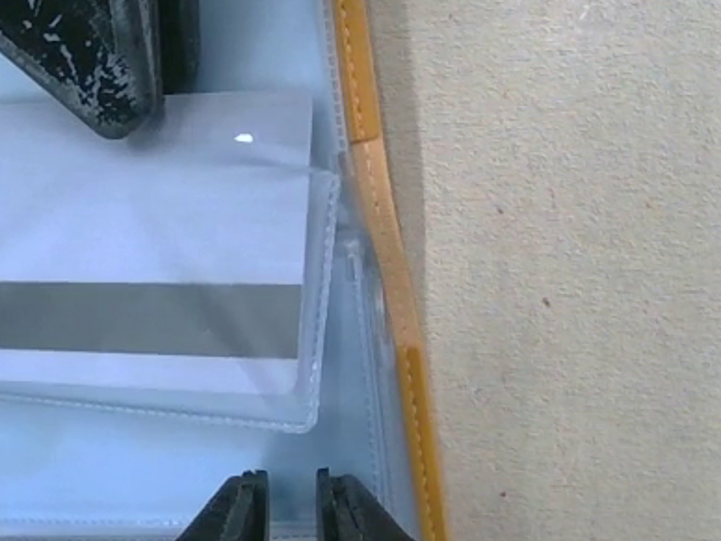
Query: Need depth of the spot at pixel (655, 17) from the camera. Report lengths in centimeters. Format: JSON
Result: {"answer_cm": 15.1}
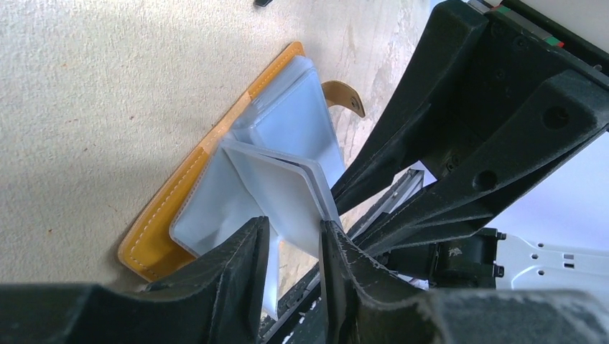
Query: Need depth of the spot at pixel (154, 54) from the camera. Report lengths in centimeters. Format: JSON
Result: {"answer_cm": 11.9}
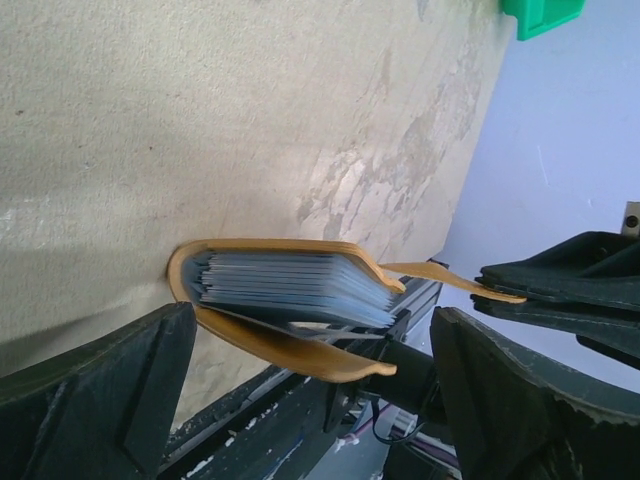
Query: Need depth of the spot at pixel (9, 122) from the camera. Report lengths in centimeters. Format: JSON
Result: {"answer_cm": 10.6}
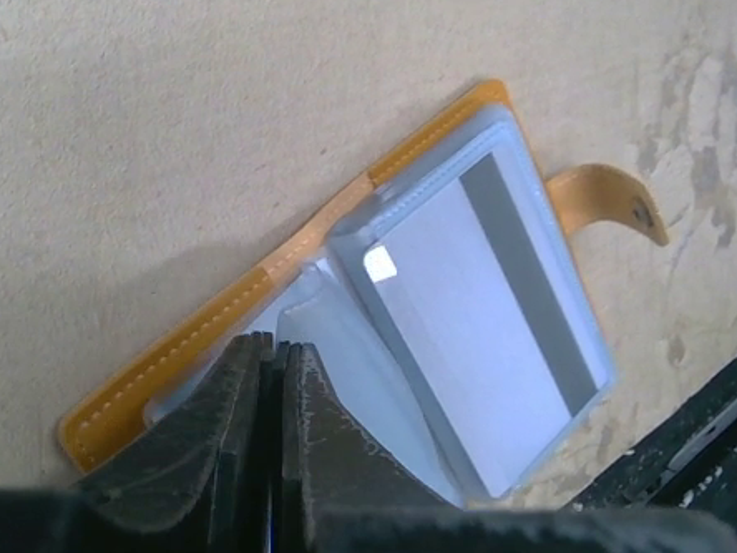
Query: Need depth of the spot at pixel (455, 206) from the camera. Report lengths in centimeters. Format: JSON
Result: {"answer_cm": 18.6}
